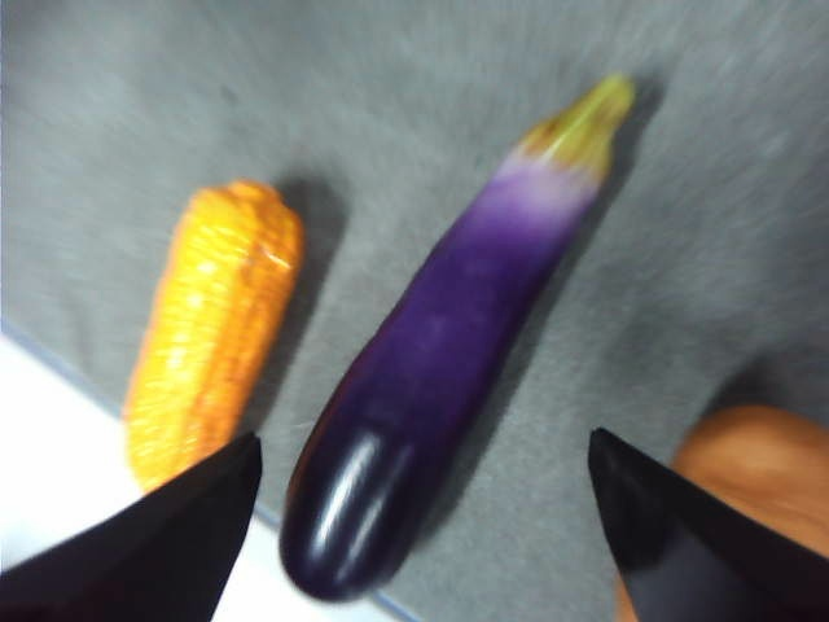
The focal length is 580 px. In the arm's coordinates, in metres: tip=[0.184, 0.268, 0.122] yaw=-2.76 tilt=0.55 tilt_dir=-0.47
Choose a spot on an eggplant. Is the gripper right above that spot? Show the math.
Eggplant: at (447, 349)
Going straight down, the gripper lands at: (524, 399)
Offset right in the image ≈ -0.017 m
Offset up in the image ≈ 0.020 m
Image right, in the arm's axes = (cos(yaw), sin(yaw)) = (cos(-2.76), sin(-2.76)) = (-0.928, -0.372)
Image up, in the arm's axes = (-sin(yaw), cos(yaw)) = (0.372, -0.928)
Move = offset right × image right + offset up × image up = -0.017 × (-0.928, -0.372) + 0.020 × (0.372, -0.928) = (0.023, -0.012) m
Goal = tip + move = (0.184, 0.268) + (0.023, -0.012) = (0.207, 0.256) m
Distance to move = √(0.023² + (-0.012)²) = 0.026 m
Lined up (within 0.02 m)? 0.026 ≥ 0.02, so no
